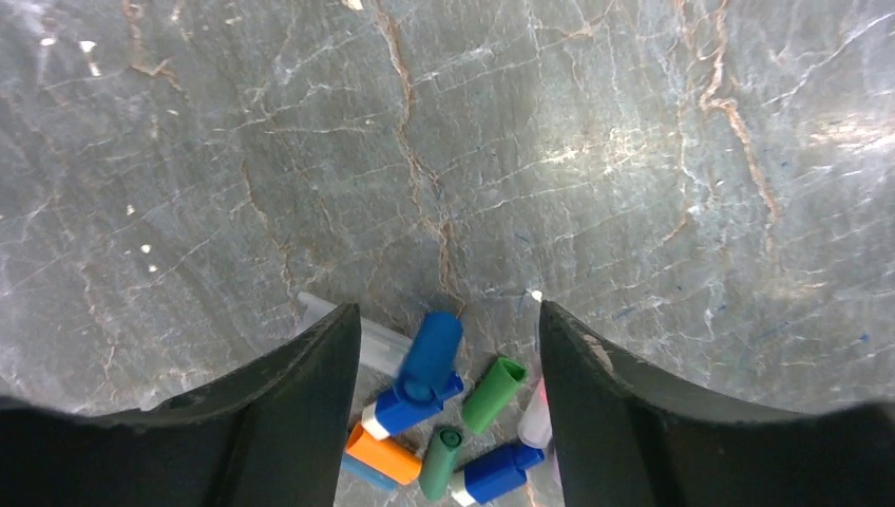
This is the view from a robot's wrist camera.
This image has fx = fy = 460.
### distance from fingertips to the blue cap at (423, 374)?
2.2 cm

### For the green cap at (495, 391), what's the left/right correction for the gripper?
right 1.7 cm

### Is the orange cap at (383, 454) less than 3.3 cm from where the fingers end? Write 1 for yes and 0 for no.
0

